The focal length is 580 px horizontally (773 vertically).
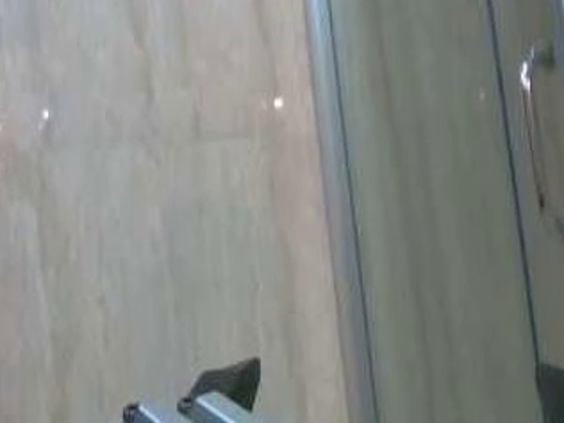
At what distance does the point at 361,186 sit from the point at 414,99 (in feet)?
0.506

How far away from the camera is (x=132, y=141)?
85.7 cm

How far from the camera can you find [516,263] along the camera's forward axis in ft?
2.044

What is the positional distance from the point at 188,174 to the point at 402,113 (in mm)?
321

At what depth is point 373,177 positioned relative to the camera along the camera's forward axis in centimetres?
89.9

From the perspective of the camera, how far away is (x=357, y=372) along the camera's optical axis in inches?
35.56

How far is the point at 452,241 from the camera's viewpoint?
29.00 inches

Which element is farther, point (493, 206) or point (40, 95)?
point (40, 95)

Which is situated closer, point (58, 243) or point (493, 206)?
point (493, 206)

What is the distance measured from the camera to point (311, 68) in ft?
3.189

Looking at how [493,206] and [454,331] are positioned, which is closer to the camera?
[493,206]

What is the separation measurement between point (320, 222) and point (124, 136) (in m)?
0.308

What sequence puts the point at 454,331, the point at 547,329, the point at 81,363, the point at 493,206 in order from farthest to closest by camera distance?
the point at 81,363, the point at 454,331, the point at 493,206, the point at 547,329

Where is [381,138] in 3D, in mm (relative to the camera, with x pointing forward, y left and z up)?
(889, -154, 85)

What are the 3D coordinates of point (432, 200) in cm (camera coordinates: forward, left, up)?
(77.2, -20.5, 1.1)

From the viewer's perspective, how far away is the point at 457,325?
0.731 meters

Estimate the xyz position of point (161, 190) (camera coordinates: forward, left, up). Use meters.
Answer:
(0.863, 0.168, 0.024)

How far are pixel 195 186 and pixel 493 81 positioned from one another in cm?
44.7

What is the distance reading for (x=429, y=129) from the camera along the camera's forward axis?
0.776 m

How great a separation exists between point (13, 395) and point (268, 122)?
44.1 centimetres

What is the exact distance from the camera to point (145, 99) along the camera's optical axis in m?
0.870

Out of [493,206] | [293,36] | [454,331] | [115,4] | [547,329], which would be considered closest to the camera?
[547,329]

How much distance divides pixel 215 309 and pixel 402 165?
31.6 cm
